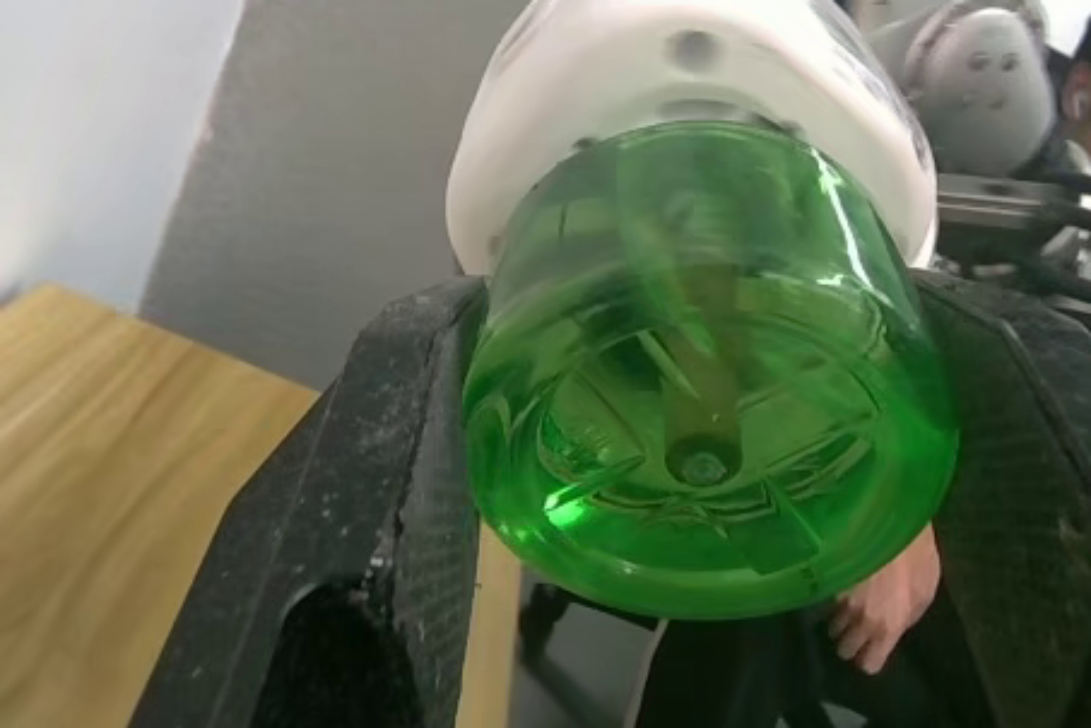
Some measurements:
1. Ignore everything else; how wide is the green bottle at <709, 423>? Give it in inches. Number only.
1.5
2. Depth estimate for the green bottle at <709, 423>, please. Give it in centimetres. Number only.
8.2
